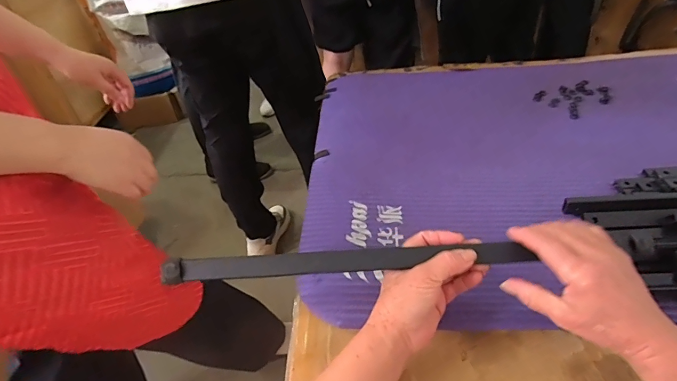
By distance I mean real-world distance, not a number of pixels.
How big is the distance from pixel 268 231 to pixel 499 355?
3.452 ft

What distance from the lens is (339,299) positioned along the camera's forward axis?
0.400 m

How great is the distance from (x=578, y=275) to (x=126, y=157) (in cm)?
50.1

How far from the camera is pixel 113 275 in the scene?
51.9 centimetres

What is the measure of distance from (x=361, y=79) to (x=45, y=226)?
590 mm

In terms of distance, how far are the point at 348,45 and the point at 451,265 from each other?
4.446ft

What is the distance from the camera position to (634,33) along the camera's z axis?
1.233m

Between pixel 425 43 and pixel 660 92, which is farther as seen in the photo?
pixel 425 43

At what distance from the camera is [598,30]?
1.447 m

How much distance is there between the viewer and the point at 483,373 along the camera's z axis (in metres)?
0.338

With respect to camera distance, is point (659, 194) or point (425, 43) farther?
point (425, 43)

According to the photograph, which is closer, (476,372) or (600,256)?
(600,256)

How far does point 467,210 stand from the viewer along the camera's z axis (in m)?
0.510

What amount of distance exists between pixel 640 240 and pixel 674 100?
22.57 inches

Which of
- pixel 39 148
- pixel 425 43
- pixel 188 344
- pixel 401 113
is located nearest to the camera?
pixel 39 148

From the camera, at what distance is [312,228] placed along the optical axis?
49.0cm

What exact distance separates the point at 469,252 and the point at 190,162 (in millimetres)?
2282

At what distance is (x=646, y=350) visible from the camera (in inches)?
10.76

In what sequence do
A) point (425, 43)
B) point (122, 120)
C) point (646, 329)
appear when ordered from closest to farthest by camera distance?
1. point (646, 329)
2. point (425, 43)
3. point (122, 120)

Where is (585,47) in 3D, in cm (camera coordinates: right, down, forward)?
(100.5, -57.9, 154.1)

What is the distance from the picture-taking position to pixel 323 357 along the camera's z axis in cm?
36.4

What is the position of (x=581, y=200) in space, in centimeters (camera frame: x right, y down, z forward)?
(29.1, 1.2, 44.8)

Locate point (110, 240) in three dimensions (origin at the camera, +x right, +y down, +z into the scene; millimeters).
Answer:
(-298, 66, 527)
